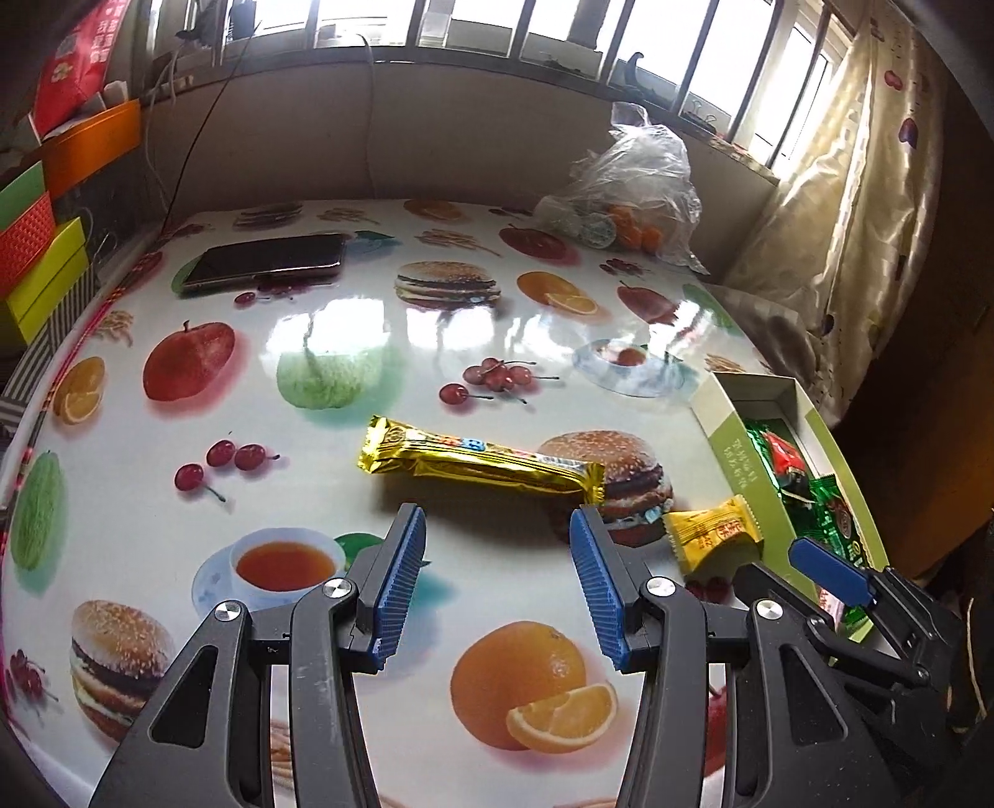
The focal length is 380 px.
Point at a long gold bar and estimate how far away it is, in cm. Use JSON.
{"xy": [482, 464], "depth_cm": 18.6}
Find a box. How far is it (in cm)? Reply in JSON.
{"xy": [733, 448], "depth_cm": 23.7}
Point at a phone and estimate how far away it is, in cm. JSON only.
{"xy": [268, 261], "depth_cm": 28.8}
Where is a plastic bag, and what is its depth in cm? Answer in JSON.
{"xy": [634, 186], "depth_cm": 38.1}
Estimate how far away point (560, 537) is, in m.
0.195
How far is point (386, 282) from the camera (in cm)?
30.6
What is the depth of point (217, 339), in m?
0.228
